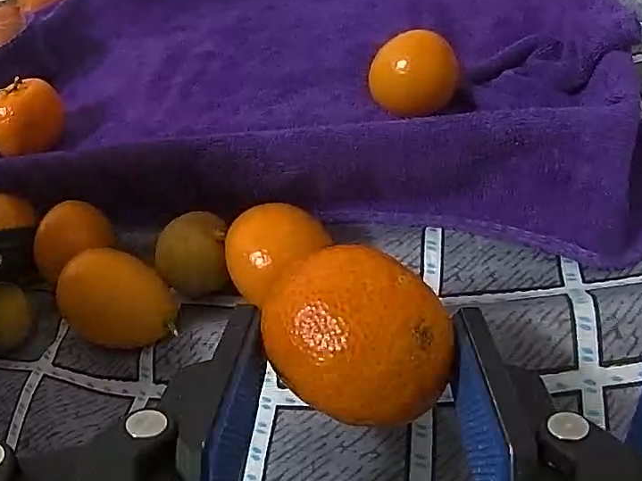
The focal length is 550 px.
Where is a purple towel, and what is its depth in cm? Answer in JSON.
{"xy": [258, 75], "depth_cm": 26.3}
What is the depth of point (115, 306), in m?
0.150
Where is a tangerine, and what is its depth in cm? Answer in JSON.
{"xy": [358, 347], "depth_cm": 10.0}
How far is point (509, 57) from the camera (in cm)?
22.5
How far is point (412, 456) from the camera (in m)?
0.122
